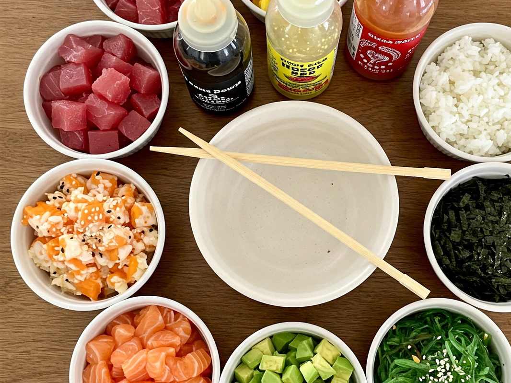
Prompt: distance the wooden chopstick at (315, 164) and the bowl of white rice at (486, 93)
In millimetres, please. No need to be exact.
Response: About 136 mm.

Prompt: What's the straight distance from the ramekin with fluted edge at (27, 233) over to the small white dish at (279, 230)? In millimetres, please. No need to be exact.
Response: About 184 mm.

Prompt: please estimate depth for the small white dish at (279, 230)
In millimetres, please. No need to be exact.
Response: About 523 mm.

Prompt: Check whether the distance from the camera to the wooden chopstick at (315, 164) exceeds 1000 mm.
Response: No.

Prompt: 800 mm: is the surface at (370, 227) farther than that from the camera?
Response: No.

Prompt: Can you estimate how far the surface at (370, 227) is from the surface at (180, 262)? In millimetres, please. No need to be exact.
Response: About 145 mm.

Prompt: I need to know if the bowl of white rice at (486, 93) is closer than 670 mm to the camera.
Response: Yes.

